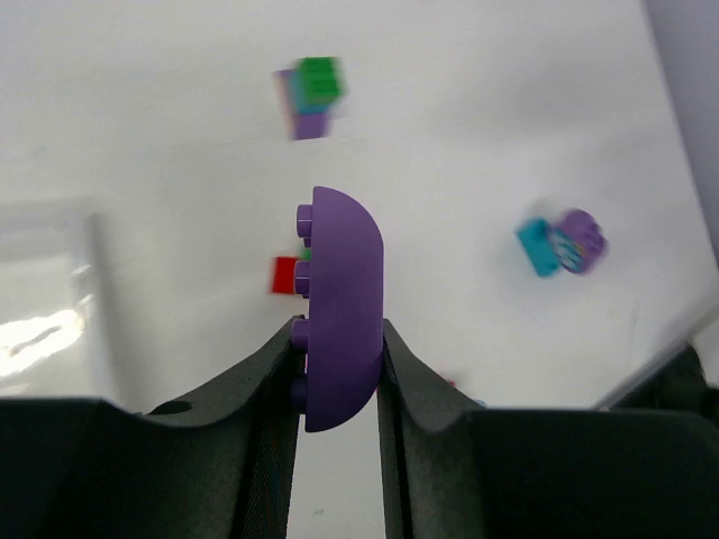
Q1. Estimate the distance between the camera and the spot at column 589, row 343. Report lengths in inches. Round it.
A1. 22 in

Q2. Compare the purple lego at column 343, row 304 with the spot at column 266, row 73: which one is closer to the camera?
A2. The purple lego at column 343, row 304

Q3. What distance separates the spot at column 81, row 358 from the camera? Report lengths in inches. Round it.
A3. 12 in

